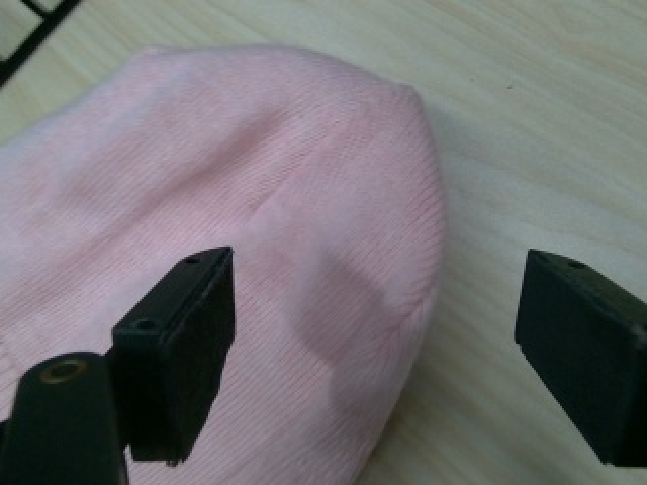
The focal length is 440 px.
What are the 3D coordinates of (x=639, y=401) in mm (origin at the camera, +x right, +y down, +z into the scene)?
(49, 25, 66)

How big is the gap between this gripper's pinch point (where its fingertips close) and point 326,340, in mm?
48

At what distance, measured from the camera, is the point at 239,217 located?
171 mm

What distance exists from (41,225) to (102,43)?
92 mm

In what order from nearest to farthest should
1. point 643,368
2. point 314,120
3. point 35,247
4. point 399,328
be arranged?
point 643,368 < point 399,328 < point 314,120 < point 35,247

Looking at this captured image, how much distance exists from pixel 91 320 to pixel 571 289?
17.6cm

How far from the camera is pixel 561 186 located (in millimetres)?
153

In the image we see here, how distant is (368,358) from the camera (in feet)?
0.46

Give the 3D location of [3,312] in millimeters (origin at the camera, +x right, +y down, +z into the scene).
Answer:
(-141, 31, 195)

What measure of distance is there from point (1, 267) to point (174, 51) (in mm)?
124

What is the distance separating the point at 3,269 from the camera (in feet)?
0.65

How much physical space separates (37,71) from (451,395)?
9.48 inches

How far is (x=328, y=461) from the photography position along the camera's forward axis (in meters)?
0.14

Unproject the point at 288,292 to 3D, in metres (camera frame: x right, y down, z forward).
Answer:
(-0.013, 0.018, 0.159)

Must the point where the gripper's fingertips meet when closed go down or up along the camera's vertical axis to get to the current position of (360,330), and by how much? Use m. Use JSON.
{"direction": "down", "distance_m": 0.022}

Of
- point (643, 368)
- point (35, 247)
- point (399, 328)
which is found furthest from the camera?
point (35, 247)

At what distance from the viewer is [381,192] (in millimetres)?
148

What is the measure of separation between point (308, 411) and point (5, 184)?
0.18 meters

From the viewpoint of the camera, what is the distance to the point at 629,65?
0.16m

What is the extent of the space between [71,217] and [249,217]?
0.09 metres

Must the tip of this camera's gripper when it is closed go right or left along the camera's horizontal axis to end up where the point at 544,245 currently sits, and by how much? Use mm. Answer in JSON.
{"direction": "right", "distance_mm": 66}

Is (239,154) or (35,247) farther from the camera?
(35,247)

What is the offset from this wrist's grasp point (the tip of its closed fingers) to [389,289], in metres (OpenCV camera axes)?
(0.010, 0.009, 0.029)

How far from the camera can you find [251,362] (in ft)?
0.52

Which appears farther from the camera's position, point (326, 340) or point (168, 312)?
point (326, 340)

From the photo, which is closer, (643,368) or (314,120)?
(643,368)

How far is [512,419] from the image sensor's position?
0.14 meters
